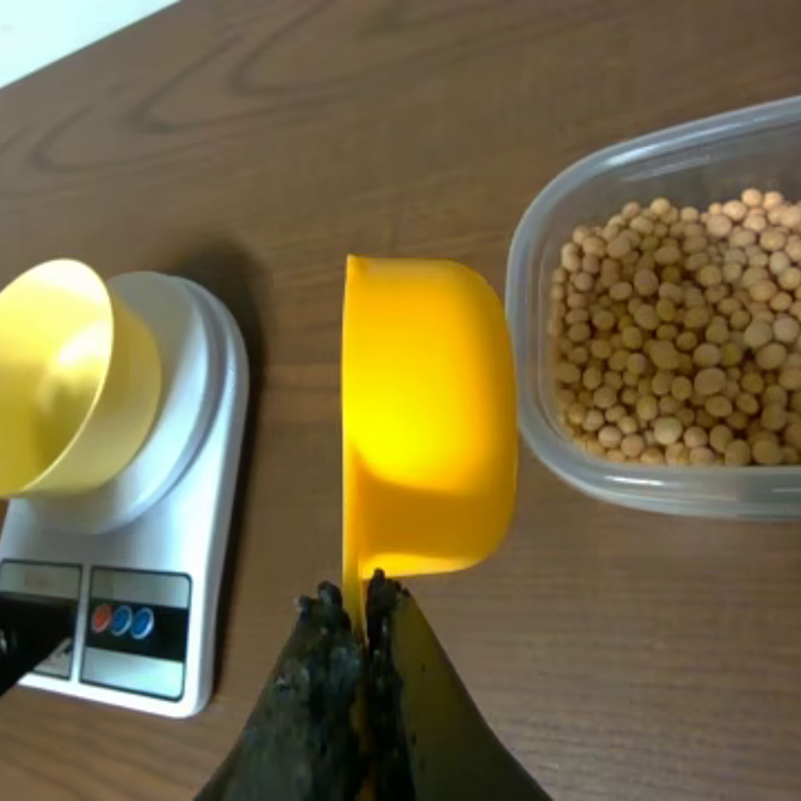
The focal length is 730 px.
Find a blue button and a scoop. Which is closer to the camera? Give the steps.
Blue button: at (145, 619), depth ≈ 33.5 cm
Scoop: at (426, 359), depth ≈ 10.3 cm
Depths: 10.3 < 33.5
Closer to the camera: scoop
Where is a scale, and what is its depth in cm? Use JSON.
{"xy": [114, 548], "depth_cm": 35.5}
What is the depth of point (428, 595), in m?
0.291
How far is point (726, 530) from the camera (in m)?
0.245
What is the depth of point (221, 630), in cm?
33.5
